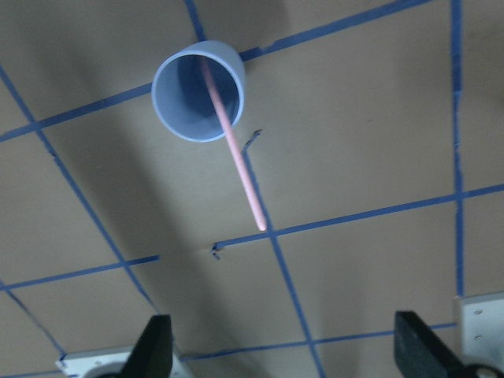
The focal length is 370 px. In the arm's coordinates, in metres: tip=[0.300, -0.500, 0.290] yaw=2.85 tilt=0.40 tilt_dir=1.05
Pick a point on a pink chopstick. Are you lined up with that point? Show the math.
Pink chopstick: at (224, 121)
Where the gripper would land: (287, 114)
Gap right in the picture ≈ -0.056 m
Gap up in the picture ≈ 0.023 m
Picture right, in the arm's axes = (cos(yaw), sin(yaw)) = (cos(2.85), sin(2.85)) = (-0.958, 0.287)
Picture up, in the arm's axes = (-sin(yaw), cos(yaw)) = (-0.287, -0.958)
Move = gap right · picture right + gap up · picture up = -0.056 · (-0.958, 0.287) + 0.023 · (-0.287, -0.958) = (0.047, -0.038) m
Target = tip + move = (0.300, -0.500) + (0.047, -0.038) = (0.347, -0.538) m
Length of the move = √(0.047² + (-0.038)²) = 0.060 m
Lined up (within 0.02 m)? 0.060 ≥ 0.02, so no
